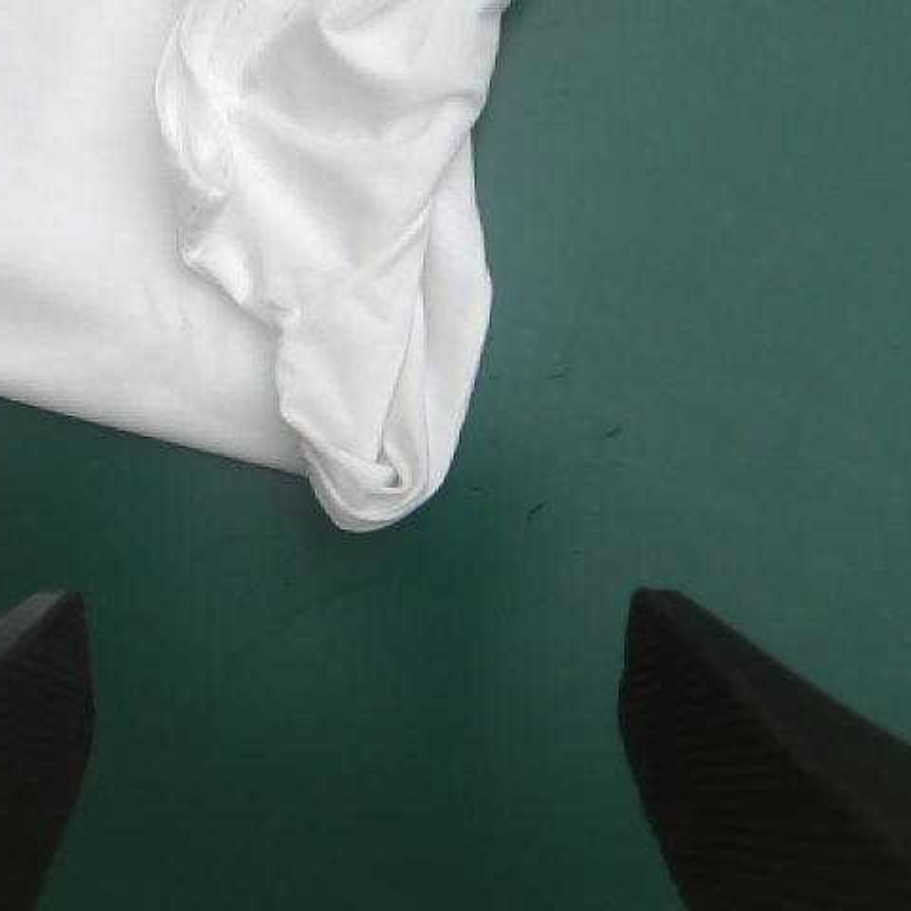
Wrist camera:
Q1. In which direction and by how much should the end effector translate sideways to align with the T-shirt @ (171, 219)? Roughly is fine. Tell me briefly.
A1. 53 mm to the left, approximately.

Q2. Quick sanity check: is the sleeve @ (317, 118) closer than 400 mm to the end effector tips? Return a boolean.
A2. true

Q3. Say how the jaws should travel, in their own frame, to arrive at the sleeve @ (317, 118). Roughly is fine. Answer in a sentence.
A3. It's 8 mm to the left, 57 mm up and 180 mm forward.

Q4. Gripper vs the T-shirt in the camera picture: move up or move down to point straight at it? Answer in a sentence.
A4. Move up in the image.

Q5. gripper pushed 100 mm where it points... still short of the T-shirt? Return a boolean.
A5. true

